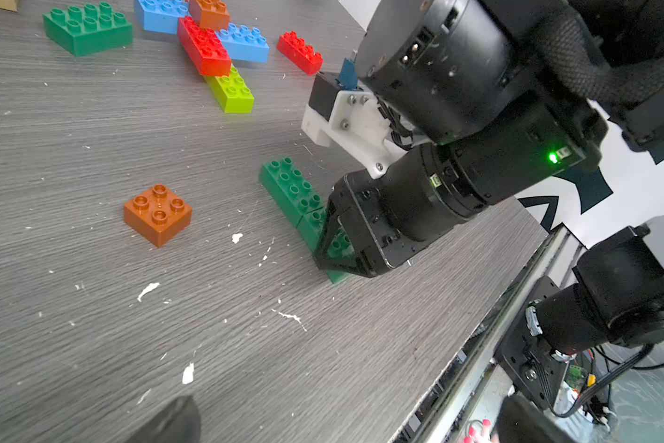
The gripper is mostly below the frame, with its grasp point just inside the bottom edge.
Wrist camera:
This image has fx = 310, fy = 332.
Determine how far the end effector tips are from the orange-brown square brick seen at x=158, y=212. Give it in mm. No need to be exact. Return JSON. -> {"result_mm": 196}
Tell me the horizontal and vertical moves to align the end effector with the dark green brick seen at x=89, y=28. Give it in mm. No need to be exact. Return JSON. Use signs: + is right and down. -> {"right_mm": -238, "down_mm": -119}
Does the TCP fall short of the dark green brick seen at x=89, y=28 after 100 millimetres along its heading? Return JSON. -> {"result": true}
